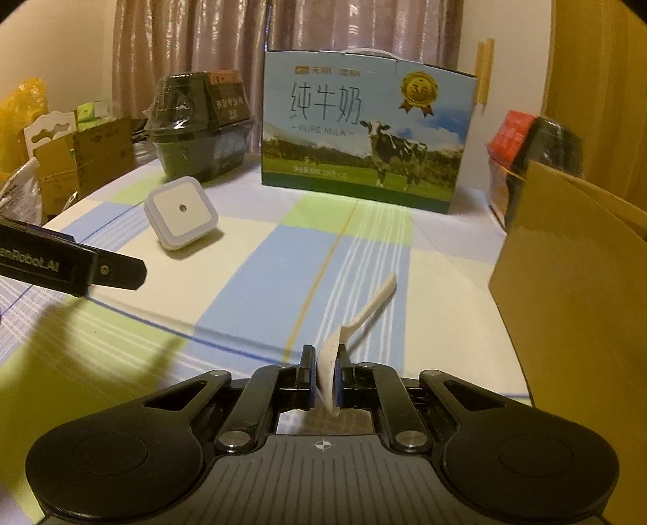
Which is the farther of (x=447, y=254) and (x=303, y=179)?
(x=303, y=179)

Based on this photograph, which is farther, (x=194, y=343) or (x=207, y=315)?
(x=207, y=315)

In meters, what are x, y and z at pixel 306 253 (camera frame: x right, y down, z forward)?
(-0.016, -0.024, 0.285)

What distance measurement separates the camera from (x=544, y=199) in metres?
0.17

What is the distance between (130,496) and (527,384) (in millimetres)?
231

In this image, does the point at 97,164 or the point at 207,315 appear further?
the point at 97,164

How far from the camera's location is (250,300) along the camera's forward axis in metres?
0.23

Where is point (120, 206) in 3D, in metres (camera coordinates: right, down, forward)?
(-0.286, -0.102, 0.350)

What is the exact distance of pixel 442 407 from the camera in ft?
0.22

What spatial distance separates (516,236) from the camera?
0.699ft

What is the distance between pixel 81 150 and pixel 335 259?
1040 millimetres

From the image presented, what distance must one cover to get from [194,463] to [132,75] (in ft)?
6.37

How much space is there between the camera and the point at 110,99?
1.21 m

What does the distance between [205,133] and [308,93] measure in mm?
151

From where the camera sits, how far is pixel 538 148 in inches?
11.11

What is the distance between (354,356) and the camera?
0.19 meters

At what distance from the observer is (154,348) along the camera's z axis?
18.0 centimetres

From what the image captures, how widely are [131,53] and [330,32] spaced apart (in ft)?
3.73

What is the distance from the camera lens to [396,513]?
0.120ft

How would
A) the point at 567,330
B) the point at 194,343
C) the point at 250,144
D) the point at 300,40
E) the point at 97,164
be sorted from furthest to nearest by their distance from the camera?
the point at 300,40, the point at 97,164, the point at 250,144, the point at 194,343, the point at 567,330

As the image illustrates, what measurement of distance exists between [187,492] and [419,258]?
28.7 centimetres

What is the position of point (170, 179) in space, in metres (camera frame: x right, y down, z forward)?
(-0.237, -0.154, 0.412)

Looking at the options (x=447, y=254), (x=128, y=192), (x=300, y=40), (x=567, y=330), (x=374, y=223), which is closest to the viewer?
(x=567, y=330)
